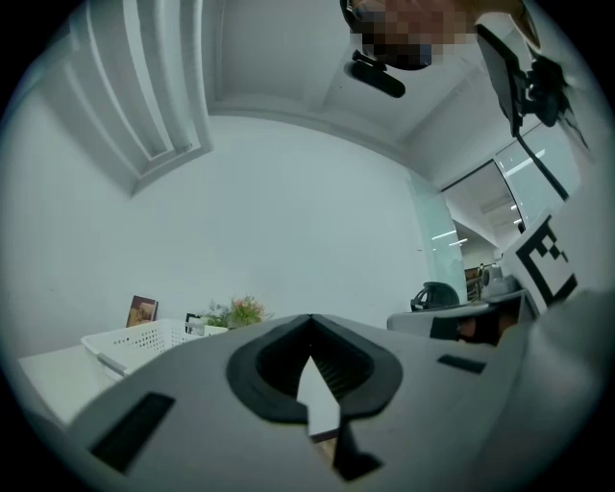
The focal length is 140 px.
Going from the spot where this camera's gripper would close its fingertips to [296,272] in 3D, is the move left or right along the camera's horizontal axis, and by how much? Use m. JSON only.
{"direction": "left", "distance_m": 0.070}

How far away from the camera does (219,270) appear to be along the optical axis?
2.221 feet

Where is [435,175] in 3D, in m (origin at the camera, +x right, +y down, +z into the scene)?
(2.138, -1.164, 1.815)

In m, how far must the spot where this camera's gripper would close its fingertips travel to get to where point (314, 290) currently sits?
0.717

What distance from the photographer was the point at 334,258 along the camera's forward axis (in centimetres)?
89.3

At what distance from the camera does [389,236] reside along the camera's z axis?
1114mm

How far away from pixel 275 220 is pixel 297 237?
0.169 metres

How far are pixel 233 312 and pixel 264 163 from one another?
97.3cm

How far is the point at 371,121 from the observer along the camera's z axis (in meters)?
1.789

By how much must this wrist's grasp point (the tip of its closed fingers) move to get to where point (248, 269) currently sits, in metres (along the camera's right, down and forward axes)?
(-0.318, 0.076, 0.614)

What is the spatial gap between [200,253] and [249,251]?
268mm

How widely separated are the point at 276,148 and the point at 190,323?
51.17 inches

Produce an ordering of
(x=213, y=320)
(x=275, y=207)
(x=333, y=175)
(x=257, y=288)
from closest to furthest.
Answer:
(x=213, y=320)
(x=257, y=288)
(x=275, y=207)
(x=333, y=175)

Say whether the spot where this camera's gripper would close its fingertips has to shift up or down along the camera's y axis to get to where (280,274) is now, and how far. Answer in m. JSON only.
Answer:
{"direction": "down", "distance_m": 0.106}

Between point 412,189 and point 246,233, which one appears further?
point 412,189

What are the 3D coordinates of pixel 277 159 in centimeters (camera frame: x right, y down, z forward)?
(-23.2, -65.7, 100.0)

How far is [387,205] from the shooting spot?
48.50 inches

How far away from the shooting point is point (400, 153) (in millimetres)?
2069

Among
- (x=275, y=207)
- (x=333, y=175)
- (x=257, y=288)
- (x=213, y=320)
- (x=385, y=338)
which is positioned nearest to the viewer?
(x=385, y=338)

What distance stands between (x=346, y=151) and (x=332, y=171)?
42.7 cm

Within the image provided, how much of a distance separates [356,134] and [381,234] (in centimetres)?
170.8

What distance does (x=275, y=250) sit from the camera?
2.617ft

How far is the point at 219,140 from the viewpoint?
35.52 inches

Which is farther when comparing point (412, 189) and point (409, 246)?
point (412, 189)

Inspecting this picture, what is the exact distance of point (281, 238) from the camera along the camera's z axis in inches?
32.60

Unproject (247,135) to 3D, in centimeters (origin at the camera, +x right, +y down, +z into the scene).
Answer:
(-50.6, -92.6, 99.7)
